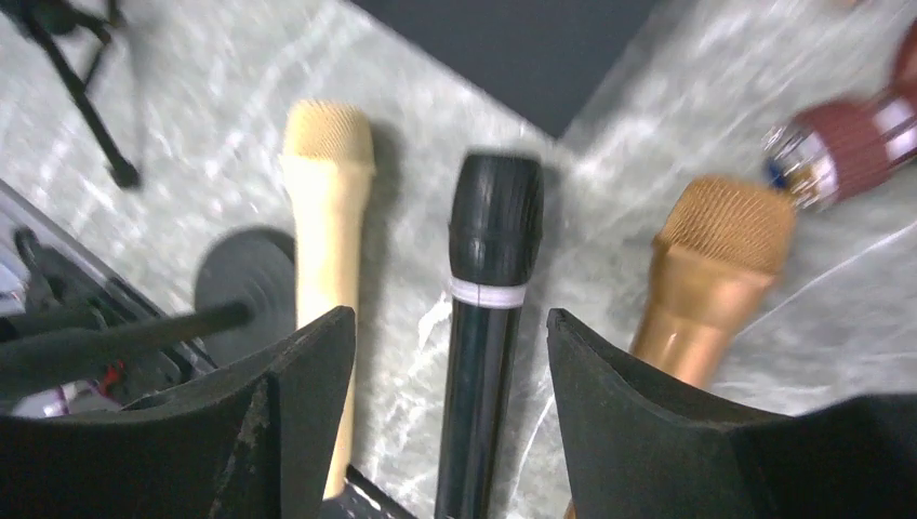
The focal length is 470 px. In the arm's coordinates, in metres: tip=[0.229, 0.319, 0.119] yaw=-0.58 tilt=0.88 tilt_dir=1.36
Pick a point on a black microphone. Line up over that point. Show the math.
Black microphone: pixel (488, 314)
Where the gripper would land: (521, 287)
Error right in the picture ≈ -0.014 m
Error up in the picture ≈ -0.013 m
Picture right, in the arm's axes = (cos(yaw), sin(yaw)) = (cos(-0.58), sin(-0.58)) = (0.836, -0.548)
Picture up, in the arm's axes = (-sin(yaw), cos(yaw)) = (0.548, 0.836)
Move = error right · picture right + error up · picture up = -0.014 · (0.836, -0.548) + (-0.013) · (0.548, 0.836) = (-0.019, -0.003) m
Target = tip + move = (0.229, 0.319) + (-0.019, -0.003) = (0.210, 0.316) m
Length of the move = √((-0.019)² + (-0.003)²) = 0.019 m
Lined up before the move (within 0.02 m)? 0.019 < 0.02, so yes
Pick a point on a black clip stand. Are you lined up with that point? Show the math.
Black clip stand: pixel (244, 281)
Where the gripper would land: (521, 287)
Error right in the picture ≈ -0.190 m
Error up in the picture ≈ -0.007 m
Picture right, in the arm's axes = (cos(yaw), sin(yaw)) = (cos(-0.58), sin(-0.58)) = (0.836, -0.548)
Picture up, in the arm's axes = (-sin(yaw), cos(yaw)) = (0.548, 0.836)
Move = error right · picture right + error up · picture up = -0.190 · (0.836, -0.548) + (-0.007) · (0.548, 0.836) = (-0.163, 0.098) m
Target = tip + move = (0.229, 0.319) + (-0.163, 0.098) = (0.066, 0.417) m
Length of the move = √((-0.163)² + 0.098²) = 0.190 m
Lined up (within 0.02 m)? 0.190 ≥ 0.02, so no
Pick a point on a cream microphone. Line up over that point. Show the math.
Cream microphone: pixel (327, 196)
Where the gripper would land: (521, 287)
Error right in the picture ≈ -0.101 m
Error up in the picture ≈ 0.044 m
Picture right, in the arm's axes = (cos(yaw), sin(yaw)) = (cos(-0.58), sin(-0.58)) = (0.836, -0.548)
Picture up, in the arm's axes = (-sin(yaw), cos(yaw)) = (0.548, 0.836)
Move = error right · picture right + error up · picture up = -0.101 · (0.836, -0.548) + 0.044 · (0.548, 0.836) = (-0.060, 0.092) m
Target = tip + move = (0.229, 0.319) + (-0.060, 0.092) = (0.169, 0.411) m
Length of the move = √((-0.060)² + 0.092²) = 0.110 m
Lined up before the move (within 0.02 m)? 0.110 ≥ 0.02, so no
